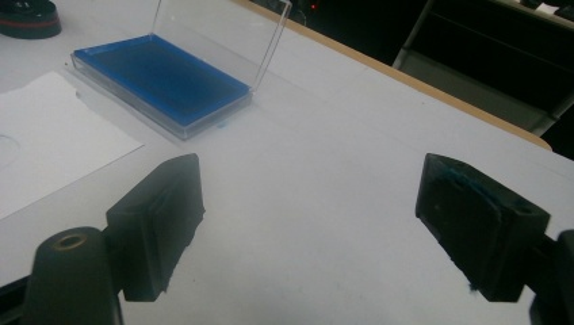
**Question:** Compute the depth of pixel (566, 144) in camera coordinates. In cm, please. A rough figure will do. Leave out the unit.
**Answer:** 145

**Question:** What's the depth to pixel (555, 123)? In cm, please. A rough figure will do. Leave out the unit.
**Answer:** 139

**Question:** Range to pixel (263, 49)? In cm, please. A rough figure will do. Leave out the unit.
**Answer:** 28

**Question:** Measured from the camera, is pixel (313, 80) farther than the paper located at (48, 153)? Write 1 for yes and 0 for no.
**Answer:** 1

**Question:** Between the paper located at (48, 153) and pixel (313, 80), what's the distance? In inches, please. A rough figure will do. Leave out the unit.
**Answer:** 11

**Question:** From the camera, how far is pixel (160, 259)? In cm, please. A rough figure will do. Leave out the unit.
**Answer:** 7

